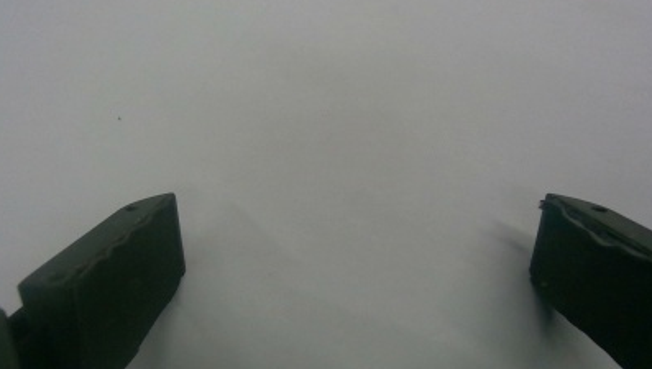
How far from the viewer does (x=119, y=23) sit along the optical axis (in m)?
0.14

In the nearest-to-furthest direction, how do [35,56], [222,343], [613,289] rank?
[613,289] < [222,343] < [35,56]

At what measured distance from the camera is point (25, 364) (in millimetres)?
51

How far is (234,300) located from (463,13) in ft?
0.44

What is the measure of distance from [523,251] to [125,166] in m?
0.12

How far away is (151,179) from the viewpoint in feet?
0.35

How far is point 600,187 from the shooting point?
10.8 cm

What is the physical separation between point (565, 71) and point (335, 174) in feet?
0.31

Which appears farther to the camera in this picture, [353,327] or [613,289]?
[353,327]

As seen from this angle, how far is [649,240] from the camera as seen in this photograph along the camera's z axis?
0.212 ft

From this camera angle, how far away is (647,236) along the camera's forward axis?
0.215 ft

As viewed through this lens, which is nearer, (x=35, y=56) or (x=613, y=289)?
(x=613, y=289)

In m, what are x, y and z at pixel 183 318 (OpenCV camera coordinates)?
(-0.037, 0.035, 0.091)

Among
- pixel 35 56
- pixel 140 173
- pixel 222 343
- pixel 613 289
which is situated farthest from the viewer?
pixel 35 56

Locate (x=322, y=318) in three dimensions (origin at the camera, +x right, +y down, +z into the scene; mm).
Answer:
(-1, 34, 91)

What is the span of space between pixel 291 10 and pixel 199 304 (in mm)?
114

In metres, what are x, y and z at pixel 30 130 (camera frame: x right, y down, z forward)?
(-0.097, -0.018, 0.116)

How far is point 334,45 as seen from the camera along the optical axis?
13.3 centimetres

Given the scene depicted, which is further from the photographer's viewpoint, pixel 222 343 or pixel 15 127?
pixel 15 127

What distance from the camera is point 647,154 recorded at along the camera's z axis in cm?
11.4

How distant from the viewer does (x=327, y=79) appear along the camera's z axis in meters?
0.13

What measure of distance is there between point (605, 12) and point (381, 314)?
0.492ft

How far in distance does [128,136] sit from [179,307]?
59 millimetres
